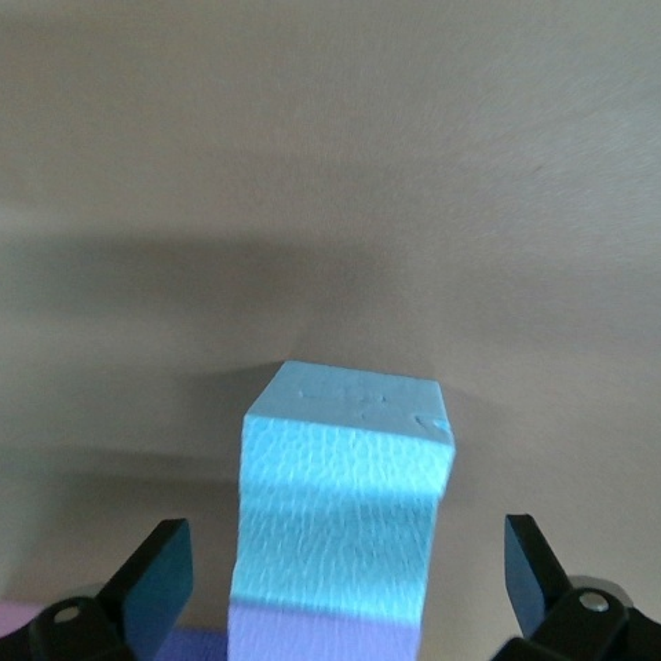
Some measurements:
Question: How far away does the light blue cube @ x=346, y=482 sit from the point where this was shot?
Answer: Somewhere near 5.8 inches.

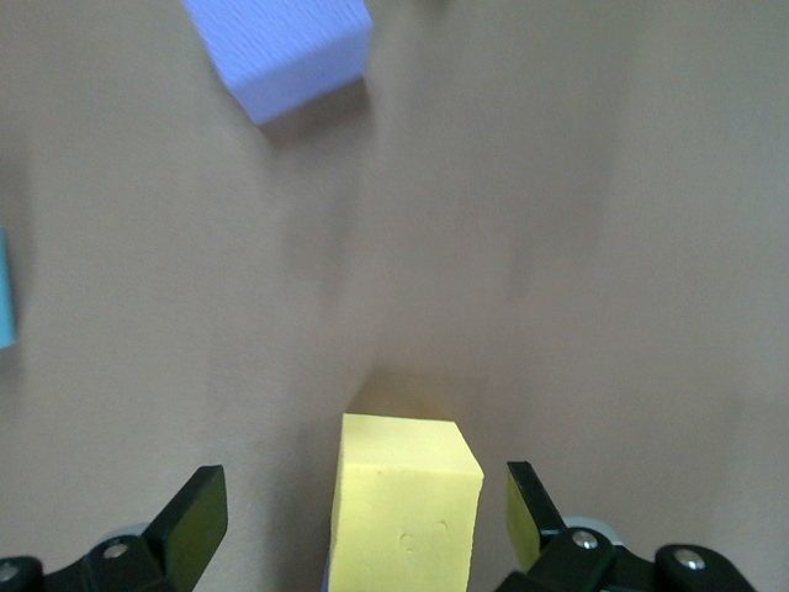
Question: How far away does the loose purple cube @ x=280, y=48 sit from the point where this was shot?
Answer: Somewhere near 7.0 inches.

